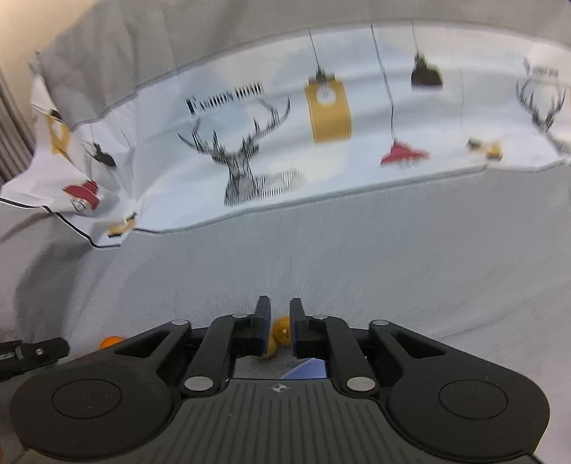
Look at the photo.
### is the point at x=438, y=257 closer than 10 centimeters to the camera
no

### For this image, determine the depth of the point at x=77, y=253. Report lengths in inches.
13.5 inches

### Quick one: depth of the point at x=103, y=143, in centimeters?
39.9 centimeters

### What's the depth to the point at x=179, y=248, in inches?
13.7 inches

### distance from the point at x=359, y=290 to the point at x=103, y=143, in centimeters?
47.8 centimeters

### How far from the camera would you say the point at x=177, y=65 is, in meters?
0.353 meters

